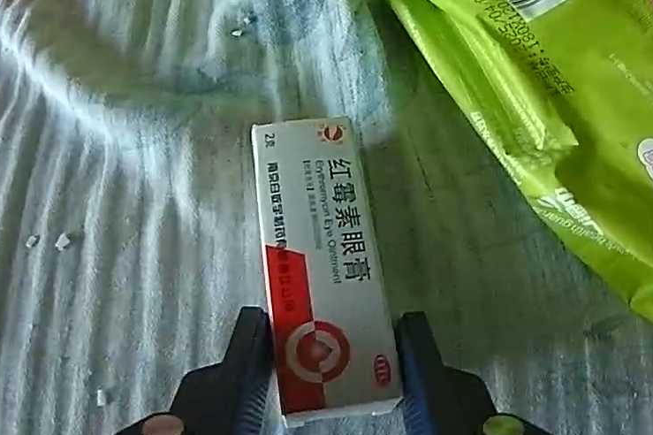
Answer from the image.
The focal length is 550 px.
[request] From where this photo was taken, how far away is the box at (323, 266)?
A) 4.3 in B) 8.0 in C) 2.4 in D) 1.3 in
[reply] A
[request] Tell me how wide the box at (323, 266) is.
[reply] 0.9 in
